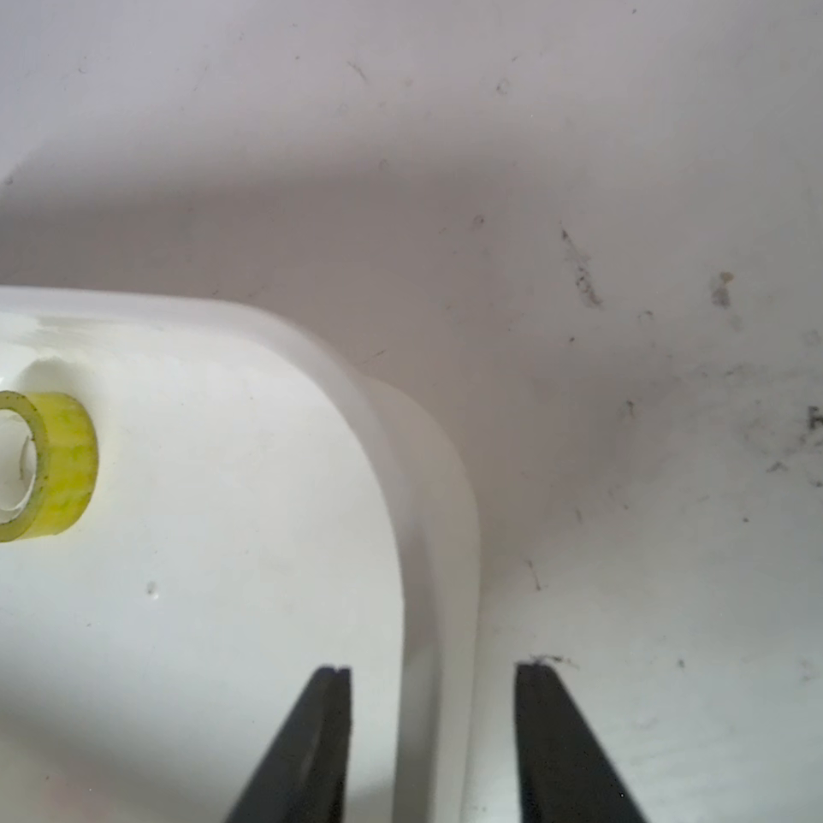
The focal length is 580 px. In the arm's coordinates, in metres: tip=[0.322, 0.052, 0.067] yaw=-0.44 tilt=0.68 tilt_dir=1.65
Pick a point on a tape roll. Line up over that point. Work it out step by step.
Tape roll: at (5, 480)
Spot straight below the gripper: (429, 693)
Gap right in the image: about -0.182 m
Gap up in the image: about 0.024 m
Image right, in the arm's axes = (cos(yaw), sin(yaw)) = (cos(-0.44), sin(-0.44)) = (0.905, -0.426)
Image up, in the arm's axes = (-sin(yaw), cos(yaw)) = (0.426, 0.905)
Move = gap right * image right + gap up * image up = -0.182 * (0.905, -0.426) + 0.024 * (0.426, 0.905) = (-0.154, 0.099) m
Goal = tip + move = (0.322, 0.052) + (-0.154, 0.099) = (0.168, 0.151) m
Distance to move = sqrt((-0.154)^2 + 0.099^2) = 0.183 m
Lined up before moving (within 0.02 m)? 0.183 >= 0.02, so no
